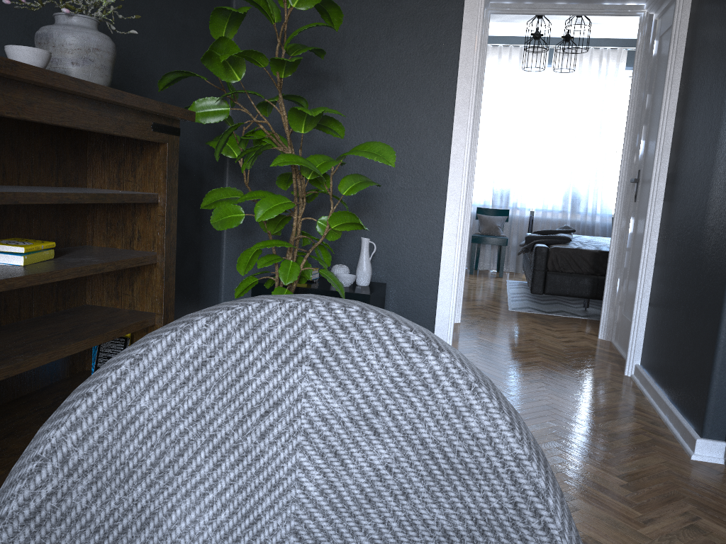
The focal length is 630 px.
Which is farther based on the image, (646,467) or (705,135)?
(705,135)

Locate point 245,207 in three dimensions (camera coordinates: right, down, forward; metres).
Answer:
(-0.72, -0.46, 3.86)

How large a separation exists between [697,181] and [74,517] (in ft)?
9.54

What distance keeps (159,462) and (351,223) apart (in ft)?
6.67

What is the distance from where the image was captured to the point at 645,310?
341cm

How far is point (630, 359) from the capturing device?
3475 mm

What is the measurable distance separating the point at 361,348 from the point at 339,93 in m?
3.27

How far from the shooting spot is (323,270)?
8.73 feet

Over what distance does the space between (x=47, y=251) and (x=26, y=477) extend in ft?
5.75

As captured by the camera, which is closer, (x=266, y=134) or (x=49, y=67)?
(x=49, y=67)

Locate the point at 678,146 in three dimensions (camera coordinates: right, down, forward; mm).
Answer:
(1573, -677, 3130)

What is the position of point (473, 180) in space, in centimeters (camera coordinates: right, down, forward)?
(78, -72, 447)

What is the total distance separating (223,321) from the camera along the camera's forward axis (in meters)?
0.59

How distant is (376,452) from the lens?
588 millimetres

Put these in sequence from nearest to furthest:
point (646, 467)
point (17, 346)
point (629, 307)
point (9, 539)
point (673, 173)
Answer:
point (9, 539) → point (17, 346) → point (646, 467) → point (673, 173) → point (629, 307)

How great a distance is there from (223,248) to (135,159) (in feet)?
4.91

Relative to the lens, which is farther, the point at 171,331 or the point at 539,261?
the point at 539,261

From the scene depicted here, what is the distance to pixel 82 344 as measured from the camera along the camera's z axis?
6.67 feet

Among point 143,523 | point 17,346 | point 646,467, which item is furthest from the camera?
point 646,467

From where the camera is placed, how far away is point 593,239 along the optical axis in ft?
18.6

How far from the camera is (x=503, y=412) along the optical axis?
1.79 ft

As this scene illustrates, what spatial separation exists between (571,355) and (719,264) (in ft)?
5.17

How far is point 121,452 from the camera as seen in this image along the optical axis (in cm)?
53
